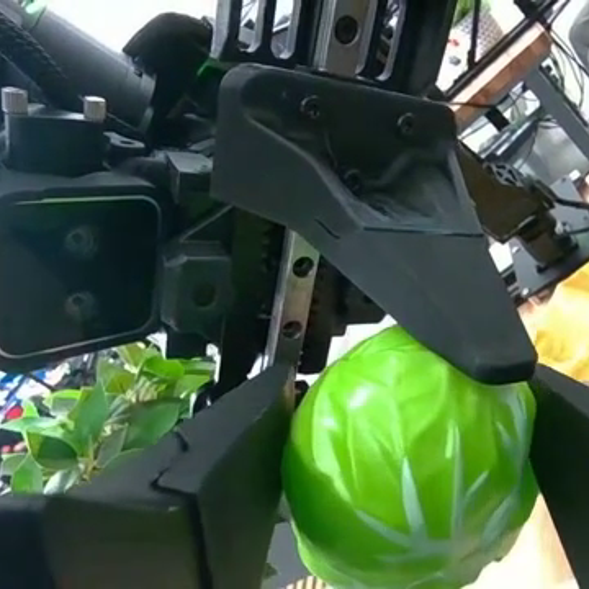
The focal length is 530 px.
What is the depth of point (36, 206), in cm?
12.5
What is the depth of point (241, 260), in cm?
14.0
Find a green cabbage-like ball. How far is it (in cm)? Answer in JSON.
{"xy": [408, 450], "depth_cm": 8.1}
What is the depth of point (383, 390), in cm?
8.7
